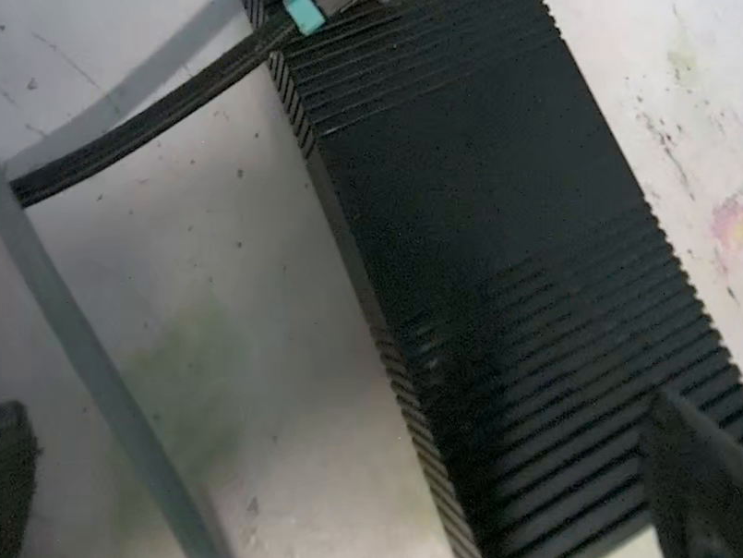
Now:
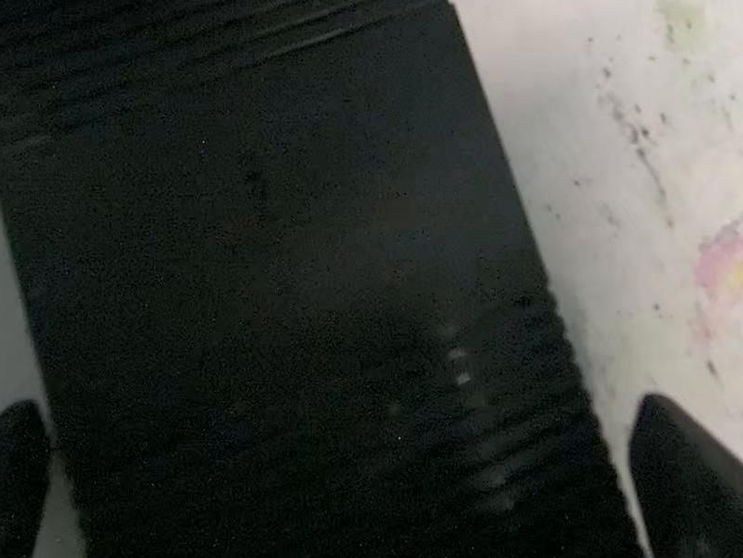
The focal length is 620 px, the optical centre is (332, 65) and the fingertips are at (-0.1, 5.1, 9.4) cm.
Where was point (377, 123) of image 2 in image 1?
[525, 115]
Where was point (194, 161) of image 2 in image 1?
[432, 137]
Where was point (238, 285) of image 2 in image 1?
[463, 210]
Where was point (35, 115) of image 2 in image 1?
[339, 111]
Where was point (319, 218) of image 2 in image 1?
[512, 169]
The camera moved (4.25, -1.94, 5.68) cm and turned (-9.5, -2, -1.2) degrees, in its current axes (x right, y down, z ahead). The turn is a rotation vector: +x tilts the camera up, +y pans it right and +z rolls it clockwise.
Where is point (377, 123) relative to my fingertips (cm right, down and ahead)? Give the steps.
Same point in image 1: (525, 115)
Lens distortion: small
With the camera's turn undone = (525, 115) rotated by (9.5, 2, 1.2) degrees = (549, 16)
Disparity in x = 549 − 377 = 172 px
Pixels from centre = 549 − 332 = 217 px
Depth = (focal length × move right − pixels from centre × move ahead) ÷ disparity = (620 × 4.25 − 217 × 5.68) ÷ 172 = (2635 − 1232.56) ÷ 172 = 1402.44 ÷ 172 = 8.2 cm
Right of the camera = (x − centre x) × depth ÷ focal length = (377 − 332) × 8.2 ÷ 620 = 0.6 cm
Down from the camera = (y − centre y) × depth ÷ focal length = (123 − 65) × 8.2 ÷ 620 = 0.8 cm
From the fingertips = (right, down, depth) − fingertips = (0.6, 0.8, 8.2) − (-0.1, 5.1, 9.4) = (0.7, -4.3, -1.2) cm
Would the fingertips close on that exact spot? no
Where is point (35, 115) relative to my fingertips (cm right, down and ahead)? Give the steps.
Same point in image 1: (339, 111)
Lens distortion: small
With the camera's turn undone = (339, 111) rotated by (9.5, 2, 1.2) degrees = (361, 8)
Disparity in x = 361 − 35 = 326 px
Pixels from centre = 361 − 332 = 29 px
Depth = (focal length × move right − pixels from centre × move ahead) ÷ disparity = (620 × 4.25 − 29 × 5.68) ÷ 326 = (2635 − 164.72) ÷ 326 = 2470.28 ÷ 326 = 7.6 cm
Right of the camera = (x − centre x) × depth ÷ focal length = (35 − 332) × 7.6 ÷ 620 = -3.6 cm
Down from the camera = (y − centre y) × depth ÷ focal length = (115 − 65) × 7.6 ÷ 620 = 0.6 cm
From the fingertips = (right, down, depth) − fingertips = (-3.6, 0.6, 7.6) − (-0.1, 5.1, 9.4) = (-3.5, -4.5, -1.8) cm
Would the fingertips close on that exact spot? no
